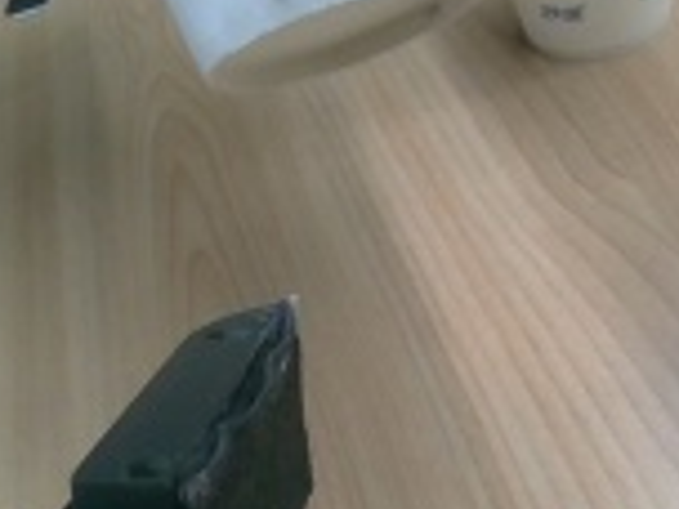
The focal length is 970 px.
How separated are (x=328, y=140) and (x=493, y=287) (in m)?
0.10

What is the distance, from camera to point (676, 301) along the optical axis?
0.798 feet

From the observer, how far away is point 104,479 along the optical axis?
0.224 feet

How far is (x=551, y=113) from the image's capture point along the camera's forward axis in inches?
12.36

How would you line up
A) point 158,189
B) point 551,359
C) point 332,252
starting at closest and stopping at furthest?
1. point 551,359
2. point 332,252
3. point 158,189

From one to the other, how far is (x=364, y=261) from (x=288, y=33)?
0.457 feet

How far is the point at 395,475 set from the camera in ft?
0.78

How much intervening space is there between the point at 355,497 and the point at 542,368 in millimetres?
57

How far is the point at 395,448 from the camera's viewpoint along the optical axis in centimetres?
24.3

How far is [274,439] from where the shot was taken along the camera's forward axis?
0.09 metres

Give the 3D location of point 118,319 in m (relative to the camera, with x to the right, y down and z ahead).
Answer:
(-0.067, 0.021, 0.317)

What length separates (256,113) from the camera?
0.37 m

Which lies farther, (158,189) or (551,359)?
(158,189)

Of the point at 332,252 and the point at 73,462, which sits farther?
the point at 332,252

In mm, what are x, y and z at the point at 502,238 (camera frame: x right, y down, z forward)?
(48, -5, 282)

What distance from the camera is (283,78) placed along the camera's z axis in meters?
0.18

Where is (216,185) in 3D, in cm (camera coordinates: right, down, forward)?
(-4.1, -2.3, 34.9)

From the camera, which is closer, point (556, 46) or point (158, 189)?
point (556, 46)

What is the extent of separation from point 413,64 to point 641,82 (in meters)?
0.09

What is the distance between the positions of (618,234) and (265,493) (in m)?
0.20

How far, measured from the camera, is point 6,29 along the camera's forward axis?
0.49m

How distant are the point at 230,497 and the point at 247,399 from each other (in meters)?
0.01

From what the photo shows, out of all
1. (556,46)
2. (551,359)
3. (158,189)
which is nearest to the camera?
(551,359)
